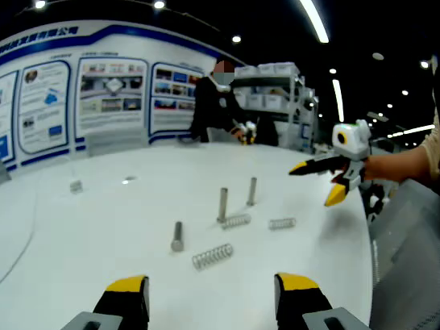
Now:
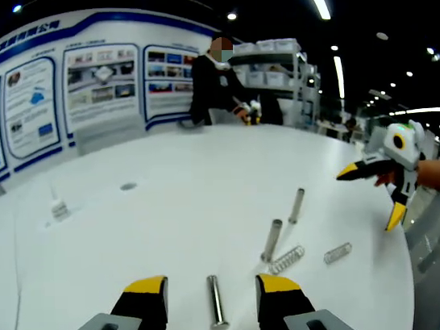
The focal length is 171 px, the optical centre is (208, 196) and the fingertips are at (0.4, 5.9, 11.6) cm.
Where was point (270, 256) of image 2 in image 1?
[223, 219]
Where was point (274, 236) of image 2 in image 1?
[224, 200]
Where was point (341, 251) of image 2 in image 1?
[286, 223]
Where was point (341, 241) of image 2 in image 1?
[287, 216]
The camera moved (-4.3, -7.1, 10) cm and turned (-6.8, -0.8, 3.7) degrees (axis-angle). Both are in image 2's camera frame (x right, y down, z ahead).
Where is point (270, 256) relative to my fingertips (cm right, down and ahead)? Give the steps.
In image 1: (223, 219)
Lens distortion: too large to triangulate
Depth: about 18.5 cm
Right of the camera: about 7.4 cm
Down from the camera: about 7.1 cm
Offset = (right, down, depth) - fingertips = (7.4, 7.1, 18.5) - (0.4, 5.9, 11.6) = (7.0, 1.2, 6.9) cm
Is that point where the fingertips would close? no
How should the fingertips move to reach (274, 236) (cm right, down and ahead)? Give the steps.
In image 1: (224, 200)
Lens distortion: too large to triangulate
Depth: about 16.8 cm
Right of the camera: about 7.0 cm
Down from the camera: about 4.2 cm
Offset = (right, down, depth) - fingertips = (7.0, 4.2, 16.8) - (0.4, 5.9, 11.6) = (6.6, -1.7, 5.2) cm
Is that point where the fingertips would close? no
